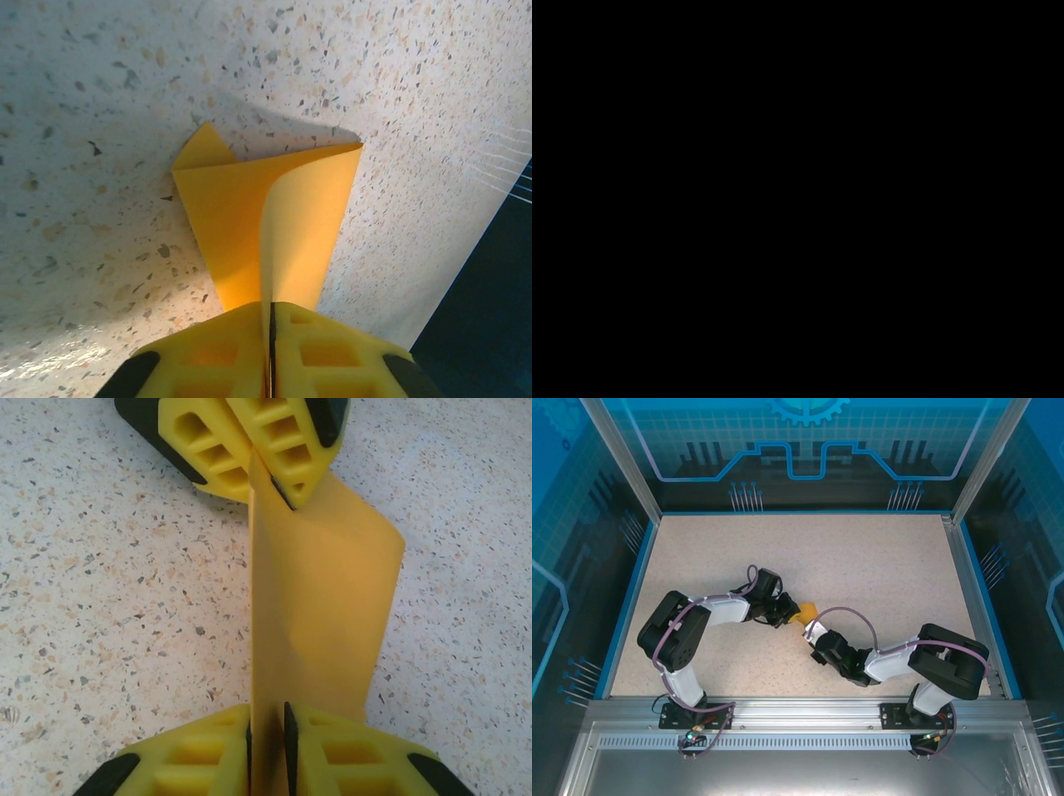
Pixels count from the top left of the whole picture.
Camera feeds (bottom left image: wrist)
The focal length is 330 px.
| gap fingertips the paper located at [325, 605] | 63 mm |
